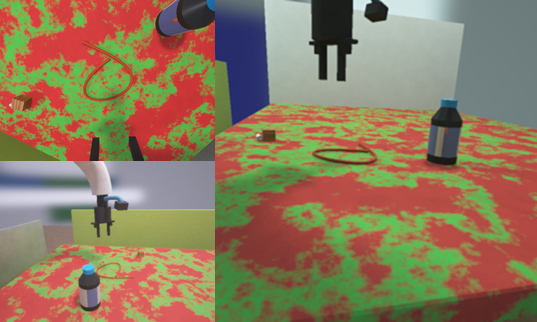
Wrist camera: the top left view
> Need depth of the bottle located at column 185, row 16 from the camera. (Unit: m) Round it.
0.15 meters.
> Identify the one closer to the camera: pixel column 123, row 5 or pixel column 15, row 88.
Pixel column 123, row 5.
> Along the viewing direction, how far away is the block located at column 21, row 102 in m? Round it.
0.24 meters.
> Please tell me the depth of pixel column 9, row 142 as seen from the camera. (Unit: m) Round it.
0.46 meters.
> what is distance between pixel column 123, row 5 and the block located at column 21, row 102
(Unit: m) Round it.
0.31 meters.
> How far does pixel column 13, row 91 lie from the point of view of this shot in m? Round it.
0.26 meters.
> Depth estimate for pixel column 16, row 99, please. (Unit: m) Round it.
0.24 meters.
